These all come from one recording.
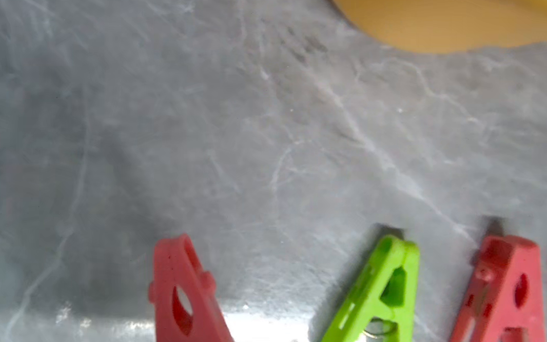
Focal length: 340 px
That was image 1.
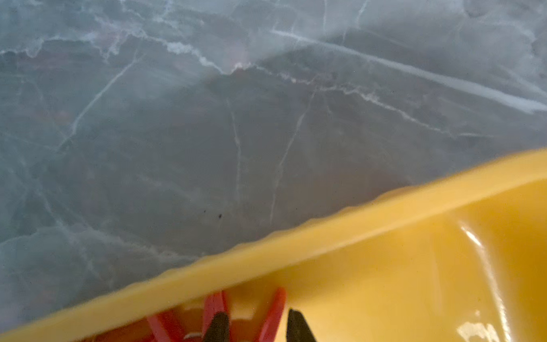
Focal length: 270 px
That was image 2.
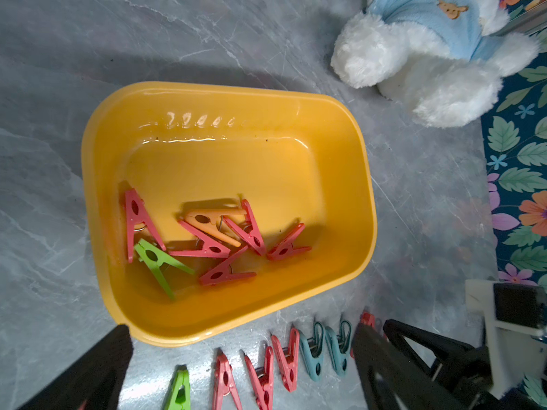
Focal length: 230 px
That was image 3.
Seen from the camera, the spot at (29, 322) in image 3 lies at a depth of 146 mm.
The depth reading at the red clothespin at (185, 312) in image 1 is 88 mm.
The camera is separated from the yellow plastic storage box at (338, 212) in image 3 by 274 mm.
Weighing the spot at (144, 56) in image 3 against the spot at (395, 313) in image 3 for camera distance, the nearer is the spot at (144, 56) in image 3.
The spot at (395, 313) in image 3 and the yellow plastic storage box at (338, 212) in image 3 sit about 192 mm from each other.
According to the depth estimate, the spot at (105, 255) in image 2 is 120 mm from the camera.
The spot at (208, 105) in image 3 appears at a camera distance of 184 mm.
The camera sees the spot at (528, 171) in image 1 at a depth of 155 mm.
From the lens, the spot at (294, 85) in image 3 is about 299 mm away.
